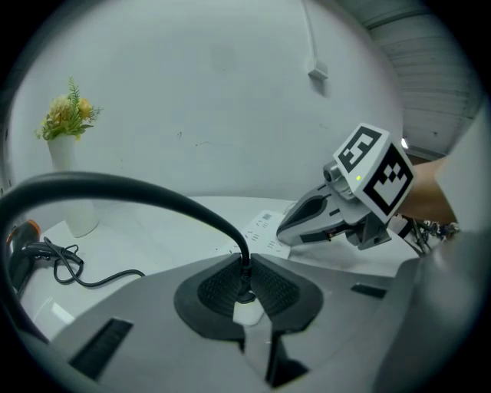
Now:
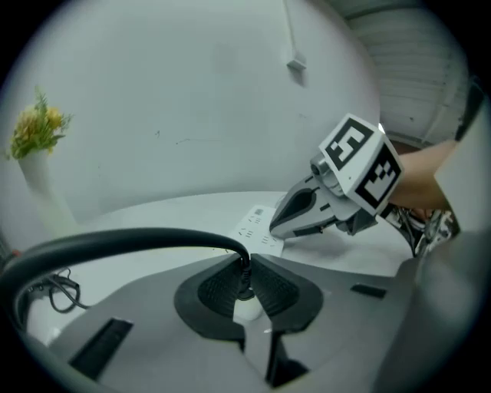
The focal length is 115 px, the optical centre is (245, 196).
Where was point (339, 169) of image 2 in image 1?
[349, 171]
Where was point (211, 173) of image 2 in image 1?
[226, 176]
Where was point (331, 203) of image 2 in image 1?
[341, 207]
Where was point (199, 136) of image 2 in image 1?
[218, 140]
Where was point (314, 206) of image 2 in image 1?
[324, 211]
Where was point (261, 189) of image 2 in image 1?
[275, 196]
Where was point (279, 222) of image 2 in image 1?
[287, 227]
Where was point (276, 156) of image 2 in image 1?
[291, 165]
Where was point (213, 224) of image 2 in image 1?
hidden
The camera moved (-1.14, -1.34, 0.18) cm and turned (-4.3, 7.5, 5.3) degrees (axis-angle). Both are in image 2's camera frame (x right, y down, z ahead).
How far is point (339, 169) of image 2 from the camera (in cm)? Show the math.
Same point in image 1: (349, 171)
Lens distortion: too large to triangulate
Estimated depth ≈ 9.6 cm
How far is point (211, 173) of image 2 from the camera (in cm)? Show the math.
Same point in image 1: (226, 176)
Lens distortion: small
Corrected for the turn = (226, 176) rotated by (4.3, -7.5, -5.3) degrees = (207, 169)
Shift in x = 207 - 211 = -4 px, too small to triangulate
Estimated depth ≈ 40.2 cm
